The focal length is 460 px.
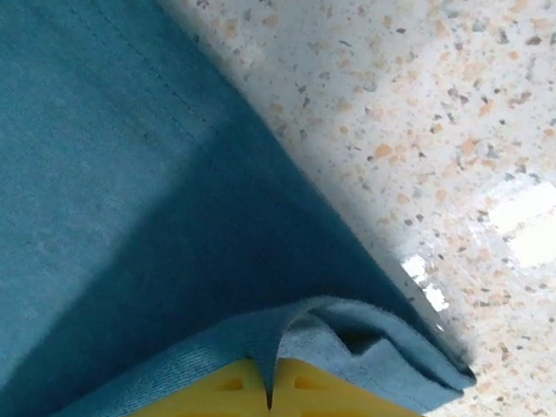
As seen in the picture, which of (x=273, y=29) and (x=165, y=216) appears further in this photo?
(x=165, y=216)

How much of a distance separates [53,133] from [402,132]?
97 mm

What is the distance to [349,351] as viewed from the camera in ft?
0.44

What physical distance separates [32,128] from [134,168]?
1.24 inches

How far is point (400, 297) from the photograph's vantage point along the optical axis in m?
0.14

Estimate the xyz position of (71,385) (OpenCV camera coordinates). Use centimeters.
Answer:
(-8.1, 6.9, 17.5)

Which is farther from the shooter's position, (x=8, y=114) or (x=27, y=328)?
(x=27, y=328)

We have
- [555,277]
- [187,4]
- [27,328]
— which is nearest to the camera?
[187,4]

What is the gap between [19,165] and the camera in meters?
0.14

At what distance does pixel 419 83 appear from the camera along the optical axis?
113mm

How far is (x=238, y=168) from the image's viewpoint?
13.1cm

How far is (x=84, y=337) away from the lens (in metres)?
0.16

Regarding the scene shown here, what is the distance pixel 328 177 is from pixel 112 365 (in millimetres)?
108

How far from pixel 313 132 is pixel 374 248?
3.9 centimetres

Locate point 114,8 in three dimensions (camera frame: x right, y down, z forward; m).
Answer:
(-0.041, -0.050, 0.114)

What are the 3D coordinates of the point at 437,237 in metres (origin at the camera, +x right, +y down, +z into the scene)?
(0.045, 0.008, 0.130)

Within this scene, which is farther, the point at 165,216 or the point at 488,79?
the point at 165,216

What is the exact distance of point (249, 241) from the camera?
139 millimetres

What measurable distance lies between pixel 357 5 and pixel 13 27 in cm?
8.9

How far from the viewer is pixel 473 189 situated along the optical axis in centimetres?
12.3

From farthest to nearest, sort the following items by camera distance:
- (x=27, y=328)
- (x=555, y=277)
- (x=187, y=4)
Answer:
(x=27, y=328) → (x=555, y=277) → (x=187, y=4)

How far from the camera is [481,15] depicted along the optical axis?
0.346 feet

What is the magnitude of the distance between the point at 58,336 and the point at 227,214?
8.5cm
